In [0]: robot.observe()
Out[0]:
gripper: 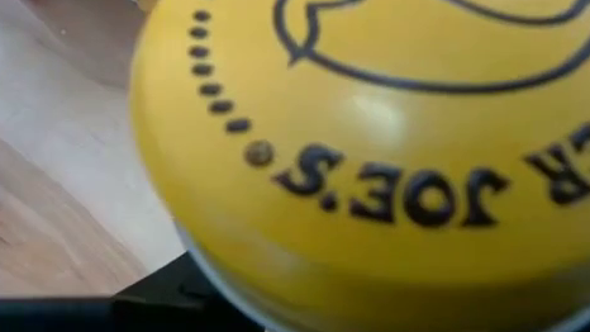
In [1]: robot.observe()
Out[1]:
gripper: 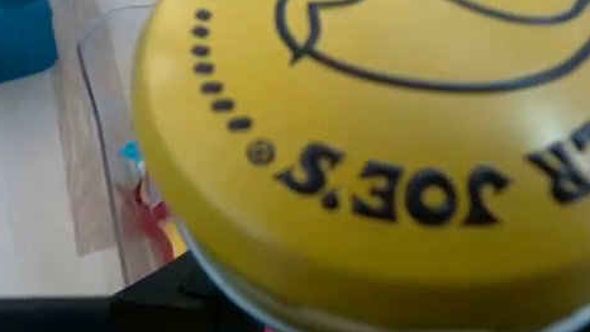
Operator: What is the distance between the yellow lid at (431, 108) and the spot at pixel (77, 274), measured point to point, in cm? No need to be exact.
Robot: 27 centimetres
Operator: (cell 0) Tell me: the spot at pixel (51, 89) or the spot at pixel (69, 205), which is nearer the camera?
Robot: the spot at pixel (69, 205)
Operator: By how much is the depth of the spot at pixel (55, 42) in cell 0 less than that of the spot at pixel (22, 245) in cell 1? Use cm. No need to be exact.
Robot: 6 centimetres
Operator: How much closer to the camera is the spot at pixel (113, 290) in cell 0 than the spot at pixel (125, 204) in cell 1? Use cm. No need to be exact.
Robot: 15 centimetres
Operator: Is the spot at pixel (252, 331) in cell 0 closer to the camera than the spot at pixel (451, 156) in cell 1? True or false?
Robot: false
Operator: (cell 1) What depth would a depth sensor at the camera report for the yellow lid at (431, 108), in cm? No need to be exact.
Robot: 5 centimetres
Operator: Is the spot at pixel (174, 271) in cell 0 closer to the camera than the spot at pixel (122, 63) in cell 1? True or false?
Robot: true
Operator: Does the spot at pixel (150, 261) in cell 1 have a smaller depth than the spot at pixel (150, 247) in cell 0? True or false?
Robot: false
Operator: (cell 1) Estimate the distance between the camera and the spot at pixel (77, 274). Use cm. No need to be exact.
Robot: 27 centimetres
